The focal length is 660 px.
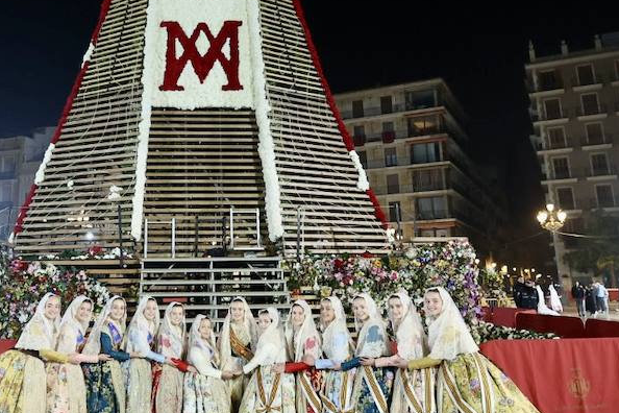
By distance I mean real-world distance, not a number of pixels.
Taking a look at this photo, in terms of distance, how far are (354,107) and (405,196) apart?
26.7 ft

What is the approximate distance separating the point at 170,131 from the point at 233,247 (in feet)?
8.76

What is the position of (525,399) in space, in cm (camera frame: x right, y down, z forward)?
(160, 144, 558)

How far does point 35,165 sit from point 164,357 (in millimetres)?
37288

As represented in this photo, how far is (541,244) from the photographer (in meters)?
59.7

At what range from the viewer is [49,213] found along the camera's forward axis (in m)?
11.6

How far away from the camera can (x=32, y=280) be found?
8573mm

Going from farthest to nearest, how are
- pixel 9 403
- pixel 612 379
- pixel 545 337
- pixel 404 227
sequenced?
pixel 404 227 > pixel 545 337 > pixel 612 379 > pixel 9 403

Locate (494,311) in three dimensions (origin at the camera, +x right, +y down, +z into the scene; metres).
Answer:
(3.93, 2.21, 15.73)

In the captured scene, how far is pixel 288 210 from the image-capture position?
1153cm

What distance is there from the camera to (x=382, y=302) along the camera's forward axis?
9855mm

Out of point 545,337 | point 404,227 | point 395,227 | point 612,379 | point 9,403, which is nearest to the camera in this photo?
point 9,403

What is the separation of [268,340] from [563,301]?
133ft

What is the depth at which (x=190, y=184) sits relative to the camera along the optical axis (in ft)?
37.8

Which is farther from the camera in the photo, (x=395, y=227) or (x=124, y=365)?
(x=395, y=227)

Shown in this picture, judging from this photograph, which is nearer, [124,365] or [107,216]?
[124,365]

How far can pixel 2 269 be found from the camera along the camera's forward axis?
868 cm

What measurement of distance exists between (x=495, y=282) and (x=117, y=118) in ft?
23.9

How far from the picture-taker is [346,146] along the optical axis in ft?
43.6

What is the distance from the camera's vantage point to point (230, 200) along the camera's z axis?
455 inches

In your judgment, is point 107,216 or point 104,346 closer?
point 104,346

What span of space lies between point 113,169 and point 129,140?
62 cm

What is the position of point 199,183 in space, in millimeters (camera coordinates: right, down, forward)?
(-1977, -429, 11578)
